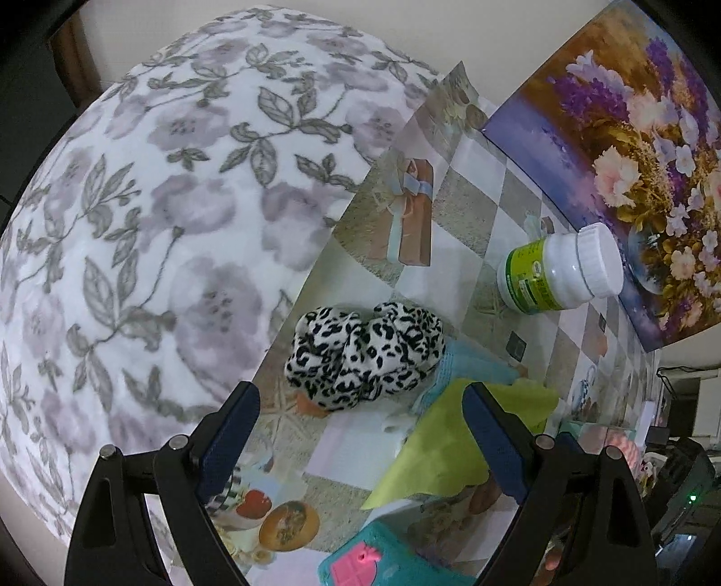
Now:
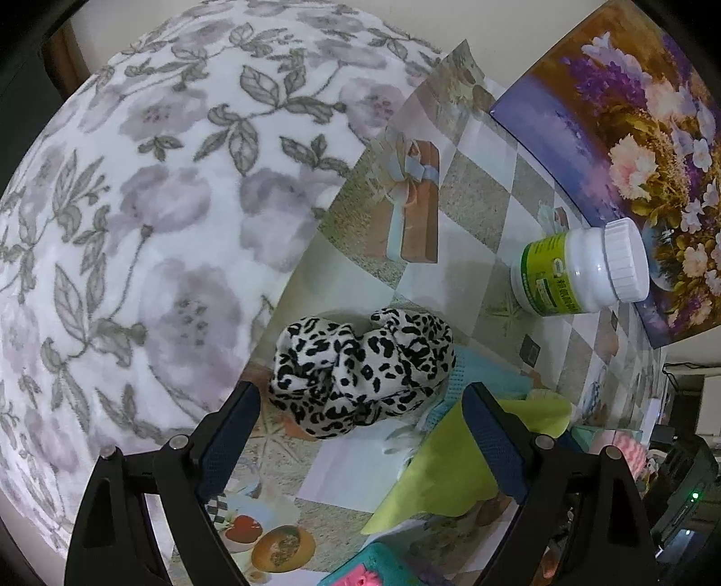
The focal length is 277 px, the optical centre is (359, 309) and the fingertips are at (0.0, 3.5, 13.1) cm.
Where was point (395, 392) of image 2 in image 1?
[394, 369]
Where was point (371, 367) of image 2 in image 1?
[375, 348]
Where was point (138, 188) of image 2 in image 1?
[169, 193]
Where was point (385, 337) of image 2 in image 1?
[387, 324]
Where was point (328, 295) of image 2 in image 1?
[339, 290]
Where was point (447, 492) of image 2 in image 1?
[441, 474]
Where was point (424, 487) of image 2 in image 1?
[419, 468]
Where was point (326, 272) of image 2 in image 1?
[337, 271]
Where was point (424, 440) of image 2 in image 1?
[419, 421]
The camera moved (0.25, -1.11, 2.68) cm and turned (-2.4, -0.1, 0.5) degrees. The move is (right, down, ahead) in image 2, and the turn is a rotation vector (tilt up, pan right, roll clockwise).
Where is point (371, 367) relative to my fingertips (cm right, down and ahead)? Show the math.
Same point in image 1: (375, 348)
Lens distortion: small
Without the rotation = (375, 348) rotated by (2.4, 0.1, -0.5) degrees = (376, 336)
Parallax in y = 336 - 367 = -31 px
Pixels from centre = 336 - 309 = 27 px
Depth = (focal length * move down - pixels from centre * move ahead) / parallax = (277 * (-1.11) - 27 * 2.68) / (-31) = (-307.47 - 72.36) / (-31) = -379.83 / (-31) = 12.3 cm
Right of the camera = (x - centre x) * depth / focal length = (371 - 359) * 12.3 / 277 = 0.5 cm
Down from the camera = (y - centre y) * depth / focal length = (367 - 309) * 12.3 / 277 = 2.6 cm
Offset = (right, down, depth) - fingertips = (0.5, 2.6, 12.3) - (0.0, 3.5, 13.1) = (0.5, -0.9, -0.8) cm
Is that point where the fingertips would close? maybe
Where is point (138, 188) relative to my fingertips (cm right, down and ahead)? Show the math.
Same point in image 1: (169, 193)
Lens distortion: too large to triangulate
Depth ≈ 11.9 cm
Right of the camera ≈ -13.8 cm
Down from the camera ≈ -7.6 cm
Offset = (right, down, depth) - fingertips = (-13.8, -7.6, 11.9) - (0.0, 3.5, 13.1) = (-13.8, -11.1, -1.2) cm
Is that point where the fingertips would close? no
